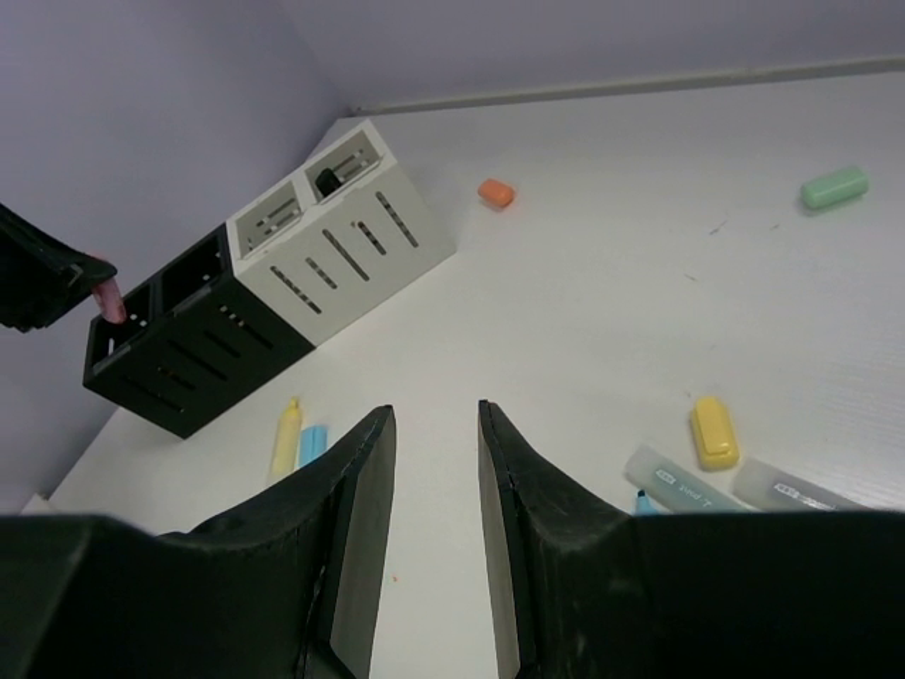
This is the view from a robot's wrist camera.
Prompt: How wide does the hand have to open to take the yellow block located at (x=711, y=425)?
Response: 0.023 m

